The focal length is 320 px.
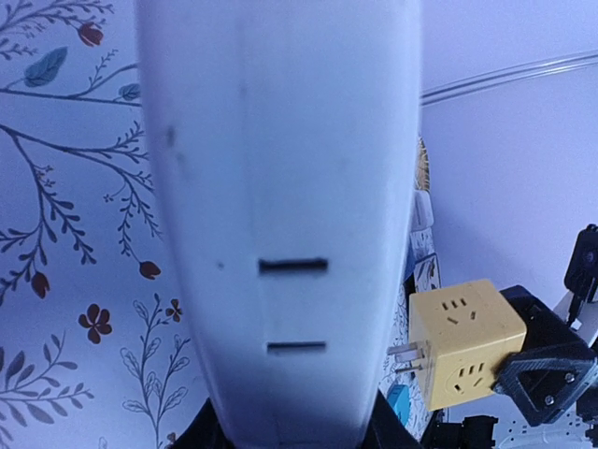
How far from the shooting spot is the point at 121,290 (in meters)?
0.133

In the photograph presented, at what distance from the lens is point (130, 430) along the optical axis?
0.384ft

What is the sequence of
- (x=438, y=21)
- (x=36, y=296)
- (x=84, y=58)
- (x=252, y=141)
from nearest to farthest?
(x=252, y=141)
(x=36, y=296)
(x=84, y=58)
(x=438, y=21)

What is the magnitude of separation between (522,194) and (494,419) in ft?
1.643

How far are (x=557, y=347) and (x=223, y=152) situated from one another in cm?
23.3

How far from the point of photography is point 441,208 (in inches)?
28.86

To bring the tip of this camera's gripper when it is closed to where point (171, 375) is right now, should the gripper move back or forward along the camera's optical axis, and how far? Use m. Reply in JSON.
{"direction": "forward", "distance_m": 0.051}

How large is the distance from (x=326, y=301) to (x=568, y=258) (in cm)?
81.2

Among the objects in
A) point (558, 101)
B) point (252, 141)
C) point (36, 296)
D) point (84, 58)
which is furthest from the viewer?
point (558, 101)

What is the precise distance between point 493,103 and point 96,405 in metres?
0.878

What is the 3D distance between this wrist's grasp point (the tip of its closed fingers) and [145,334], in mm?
87

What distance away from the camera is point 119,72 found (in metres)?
0.144

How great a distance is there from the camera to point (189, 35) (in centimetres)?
2.8

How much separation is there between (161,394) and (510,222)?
76.5cm

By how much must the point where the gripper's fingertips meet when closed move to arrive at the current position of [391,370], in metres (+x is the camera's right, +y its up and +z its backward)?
(0.129, -0.152, -0.292)

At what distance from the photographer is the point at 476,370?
15.4 cm

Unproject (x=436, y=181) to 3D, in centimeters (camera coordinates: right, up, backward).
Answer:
(35.1, 9.5, -74.0)

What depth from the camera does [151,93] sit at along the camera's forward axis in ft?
0.102

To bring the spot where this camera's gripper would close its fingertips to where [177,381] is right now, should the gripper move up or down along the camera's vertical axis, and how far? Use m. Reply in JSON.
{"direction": "down", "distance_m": 0.034}

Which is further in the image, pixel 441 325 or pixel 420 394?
pixel 420 394

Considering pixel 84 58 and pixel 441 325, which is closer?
pixel 84 58

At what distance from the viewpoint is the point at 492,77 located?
0.628 m

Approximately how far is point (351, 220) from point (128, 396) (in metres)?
0.149

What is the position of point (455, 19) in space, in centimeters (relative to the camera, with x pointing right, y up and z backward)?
(30.2, 38.1, -46.9)

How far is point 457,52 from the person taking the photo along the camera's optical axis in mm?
561

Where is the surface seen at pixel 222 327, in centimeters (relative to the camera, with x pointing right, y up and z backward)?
(-1.0, -1.5, -4.2)

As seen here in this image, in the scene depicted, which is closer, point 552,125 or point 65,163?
point 65,163
